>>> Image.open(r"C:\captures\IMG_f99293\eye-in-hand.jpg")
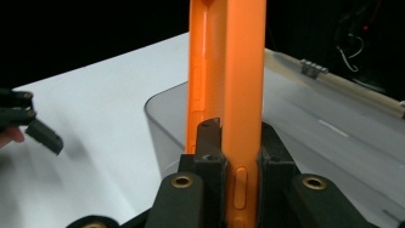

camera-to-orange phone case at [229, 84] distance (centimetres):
8
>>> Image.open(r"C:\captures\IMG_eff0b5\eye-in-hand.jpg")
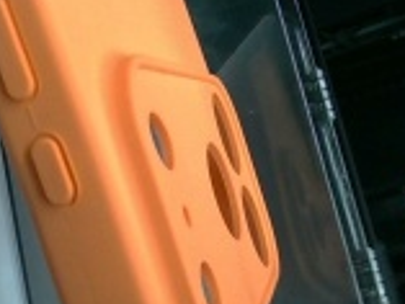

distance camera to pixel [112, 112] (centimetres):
7
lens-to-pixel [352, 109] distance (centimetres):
173
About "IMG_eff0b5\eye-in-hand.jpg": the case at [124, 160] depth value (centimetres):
7
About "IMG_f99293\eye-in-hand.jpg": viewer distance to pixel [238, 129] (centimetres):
8
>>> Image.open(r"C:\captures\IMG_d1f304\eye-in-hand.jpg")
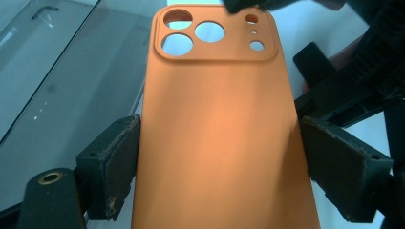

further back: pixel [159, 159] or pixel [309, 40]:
pixel [309, 40]
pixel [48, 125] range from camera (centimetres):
17
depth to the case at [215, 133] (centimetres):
9
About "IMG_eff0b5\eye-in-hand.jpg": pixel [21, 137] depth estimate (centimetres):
7
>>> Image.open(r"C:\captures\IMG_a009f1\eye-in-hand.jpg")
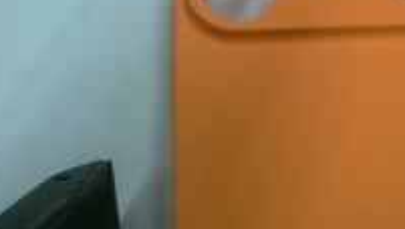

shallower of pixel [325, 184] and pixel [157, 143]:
pixel [325, 184]
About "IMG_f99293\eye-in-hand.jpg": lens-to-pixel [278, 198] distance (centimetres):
7
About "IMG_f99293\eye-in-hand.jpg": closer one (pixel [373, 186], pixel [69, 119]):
pixel [373, 186]
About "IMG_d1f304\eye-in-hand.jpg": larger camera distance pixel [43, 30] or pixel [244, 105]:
pixel [43, 30]
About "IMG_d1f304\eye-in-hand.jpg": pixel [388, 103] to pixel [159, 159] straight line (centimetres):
13
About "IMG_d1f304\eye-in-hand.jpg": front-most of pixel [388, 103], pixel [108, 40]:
pixel [388, 103]
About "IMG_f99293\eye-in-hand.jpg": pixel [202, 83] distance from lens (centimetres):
19
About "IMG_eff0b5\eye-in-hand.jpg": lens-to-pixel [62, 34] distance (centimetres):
6
